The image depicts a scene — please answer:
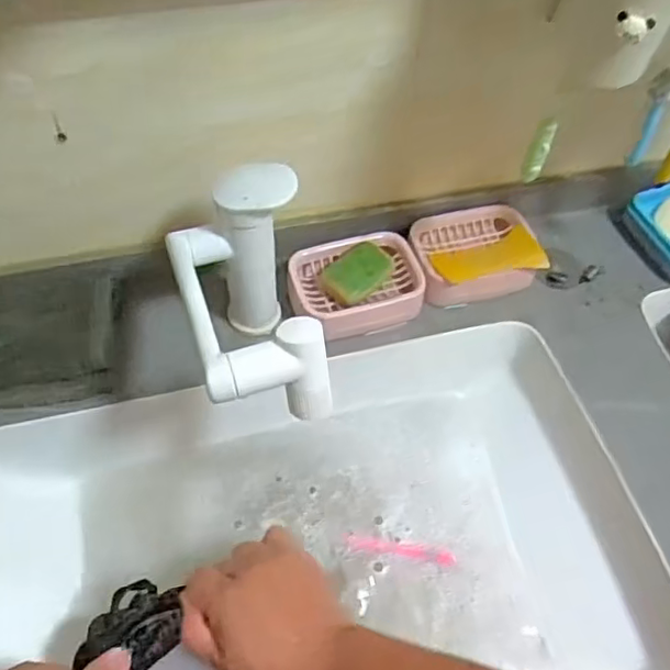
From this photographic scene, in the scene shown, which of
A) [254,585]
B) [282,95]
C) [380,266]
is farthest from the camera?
[380,266]

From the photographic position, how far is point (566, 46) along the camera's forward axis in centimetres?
45.2

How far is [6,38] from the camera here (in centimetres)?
45.9

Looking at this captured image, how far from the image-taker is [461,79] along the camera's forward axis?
57.1 centimetres

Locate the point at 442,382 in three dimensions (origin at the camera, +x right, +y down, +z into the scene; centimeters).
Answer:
(11.1, 4.9, 68.8)

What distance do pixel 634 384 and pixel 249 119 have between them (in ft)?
1.420

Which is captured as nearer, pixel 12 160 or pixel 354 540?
pixel 12 160

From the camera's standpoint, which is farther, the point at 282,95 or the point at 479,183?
the point at 479,183

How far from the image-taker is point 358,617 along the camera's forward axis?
22.76 inches

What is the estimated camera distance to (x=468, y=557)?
620mm

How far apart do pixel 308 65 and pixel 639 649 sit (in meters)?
0.553

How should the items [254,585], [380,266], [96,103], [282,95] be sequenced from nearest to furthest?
[254,585] < [96,103] < [282,95] < [380,266]

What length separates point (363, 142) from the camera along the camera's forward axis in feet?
2.051

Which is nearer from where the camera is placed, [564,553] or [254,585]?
[254,585]

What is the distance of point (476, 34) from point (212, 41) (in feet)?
0.684

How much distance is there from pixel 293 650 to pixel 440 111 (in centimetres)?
45.9

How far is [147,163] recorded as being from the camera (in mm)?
560

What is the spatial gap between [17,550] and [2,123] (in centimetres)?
34.8

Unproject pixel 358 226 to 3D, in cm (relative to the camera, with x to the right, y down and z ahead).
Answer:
(2.4, -11.1, 68.6)

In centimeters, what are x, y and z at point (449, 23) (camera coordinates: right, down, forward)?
(9.1, -24.6, 52.5)

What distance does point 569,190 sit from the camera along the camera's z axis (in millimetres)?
727

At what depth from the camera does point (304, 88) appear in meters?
0.570

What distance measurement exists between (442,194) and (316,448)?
0.284 m
